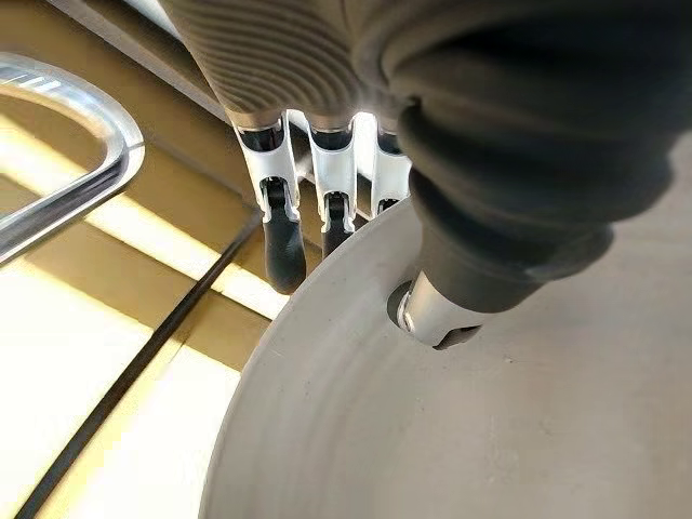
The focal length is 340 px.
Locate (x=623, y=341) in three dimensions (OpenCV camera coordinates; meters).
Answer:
(0.092, 0.021, 0.116)

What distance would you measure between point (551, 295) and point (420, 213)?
77 millimetres

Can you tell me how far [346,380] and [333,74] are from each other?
0.087 meters

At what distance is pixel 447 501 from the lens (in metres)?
0.113

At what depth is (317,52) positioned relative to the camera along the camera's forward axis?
0.068 meters

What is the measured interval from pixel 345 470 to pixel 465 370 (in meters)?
0.053

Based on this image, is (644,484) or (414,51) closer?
(414,51)

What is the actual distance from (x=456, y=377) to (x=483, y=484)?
35 mm

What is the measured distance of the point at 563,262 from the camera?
63mm

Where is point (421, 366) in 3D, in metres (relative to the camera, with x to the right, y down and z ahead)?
(0.024, 0.031, 0.119)

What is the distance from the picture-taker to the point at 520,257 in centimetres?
6.2

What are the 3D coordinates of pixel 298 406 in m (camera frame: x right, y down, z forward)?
(-0.017, 0.040, 0.106)

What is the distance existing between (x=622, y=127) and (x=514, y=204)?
0.016 metres

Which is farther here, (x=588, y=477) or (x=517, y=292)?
(x=588, y=477)

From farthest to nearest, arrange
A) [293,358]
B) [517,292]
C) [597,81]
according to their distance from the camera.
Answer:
1. [293,358]
2. [517,292]
3. [597,81]

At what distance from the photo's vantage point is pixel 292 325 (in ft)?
0.320

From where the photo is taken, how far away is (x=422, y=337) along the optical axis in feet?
0.319

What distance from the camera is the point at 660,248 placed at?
11.1 cm

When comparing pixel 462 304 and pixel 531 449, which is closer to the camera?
pixel 462 304

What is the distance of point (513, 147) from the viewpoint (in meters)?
0.051

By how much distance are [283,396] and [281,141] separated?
0.089 meters

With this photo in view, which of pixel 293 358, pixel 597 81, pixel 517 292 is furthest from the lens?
pixel 293 358

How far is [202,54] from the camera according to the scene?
0.076 meters
